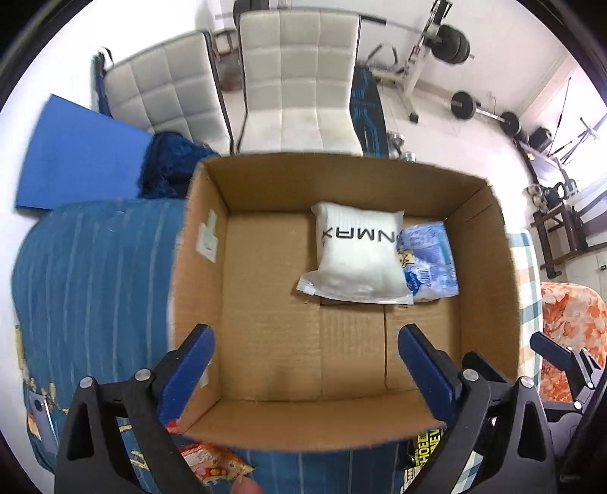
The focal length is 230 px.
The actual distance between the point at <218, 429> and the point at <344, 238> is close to 0.226 meters.
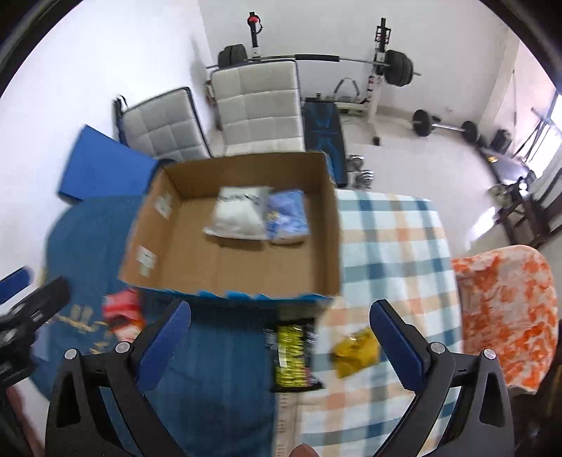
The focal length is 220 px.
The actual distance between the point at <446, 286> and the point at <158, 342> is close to 0.471 meters.
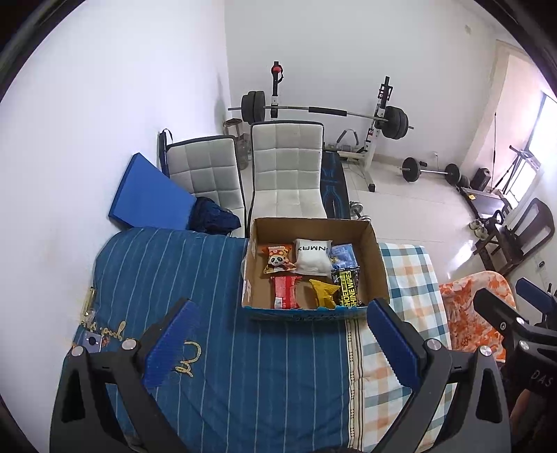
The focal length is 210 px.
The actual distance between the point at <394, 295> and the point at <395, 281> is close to 0.049 meters.
